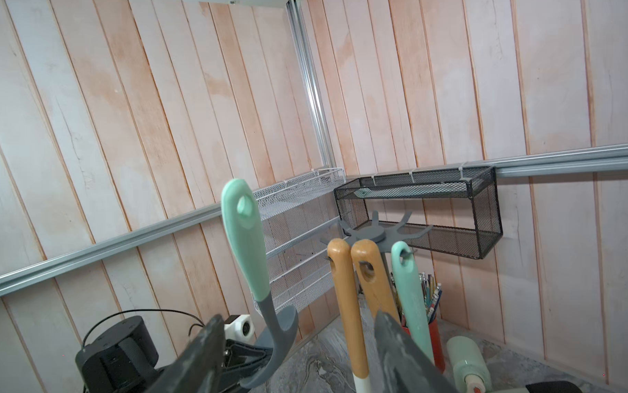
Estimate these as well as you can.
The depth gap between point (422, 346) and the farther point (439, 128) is 348 mm.
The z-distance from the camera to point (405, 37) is 559 mm.
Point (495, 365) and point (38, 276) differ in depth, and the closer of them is point (38, 276).
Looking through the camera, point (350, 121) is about 745 mm away.
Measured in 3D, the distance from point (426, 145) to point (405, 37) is 246 mm.
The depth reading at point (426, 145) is 589 mm.
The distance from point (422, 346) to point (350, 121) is 640 mm.
